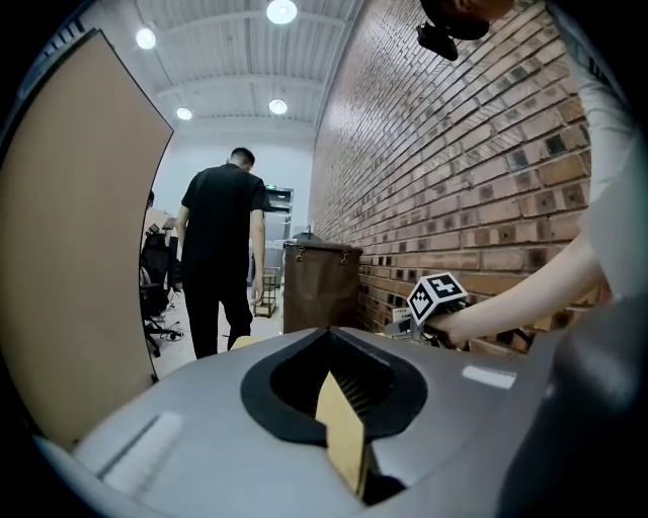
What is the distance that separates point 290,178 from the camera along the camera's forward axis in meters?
4.319

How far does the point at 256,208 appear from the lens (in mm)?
762

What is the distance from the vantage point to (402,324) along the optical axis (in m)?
0.286

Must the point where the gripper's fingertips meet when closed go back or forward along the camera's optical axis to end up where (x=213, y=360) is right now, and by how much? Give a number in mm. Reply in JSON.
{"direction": "back", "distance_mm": 53}

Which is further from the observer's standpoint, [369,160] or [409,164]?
[369,160]

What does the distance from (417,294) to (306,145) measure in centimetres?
571.3

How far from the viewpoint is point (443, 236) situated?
0.429 meters

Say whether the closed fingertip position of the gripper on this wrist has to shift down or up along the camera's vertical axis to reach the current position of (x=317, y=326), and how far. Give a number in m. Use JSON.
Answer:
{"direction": "down", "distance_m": 0.289}

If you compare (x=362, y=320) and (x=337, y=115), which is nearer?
(x=362, y=320)

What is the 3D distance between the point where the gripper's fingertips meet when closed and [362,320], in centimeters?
90.0

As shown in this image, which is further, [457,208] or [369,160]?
[369,160]

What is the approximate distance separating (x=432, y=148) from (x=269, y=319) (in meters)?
2.714

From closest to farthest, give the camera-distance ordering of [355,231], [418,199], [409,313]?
[409,313], [418,199], [355,231]

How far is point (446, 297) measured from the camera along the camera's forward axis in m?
0.210

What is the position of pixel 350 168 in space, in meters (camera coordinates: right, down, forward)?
(0.242, -0.821, 1.292)

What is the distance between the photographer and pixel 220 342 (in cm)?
141.0

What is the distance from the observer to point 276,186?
13.858ft

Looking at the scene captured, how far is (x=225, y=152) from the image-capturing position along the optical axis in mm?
3744

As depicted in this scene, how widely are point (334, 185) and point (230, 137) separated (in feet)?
15.827

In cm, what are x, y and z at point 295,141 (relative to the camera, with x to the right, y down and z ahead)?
(-98.5, -386.5, 433.7)

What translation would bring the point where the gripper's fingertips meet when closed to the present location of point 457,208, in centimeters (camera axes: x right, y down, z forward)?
(40.4, -20.3, 26.7)

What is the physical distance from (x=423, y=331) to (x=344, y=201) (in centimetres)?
135.4

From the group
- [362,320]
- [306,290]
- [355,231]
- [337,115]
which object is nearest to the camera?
[306,290]

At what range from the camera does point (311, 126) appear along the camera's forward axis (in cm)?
446.6

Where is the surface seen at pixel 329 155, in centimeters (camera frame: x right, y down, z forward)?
(7.8, -163.7, 219.5)

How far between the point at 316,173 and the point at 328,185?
65.14 inches

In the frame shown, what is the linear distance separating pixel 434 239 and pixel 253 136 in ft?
19.371
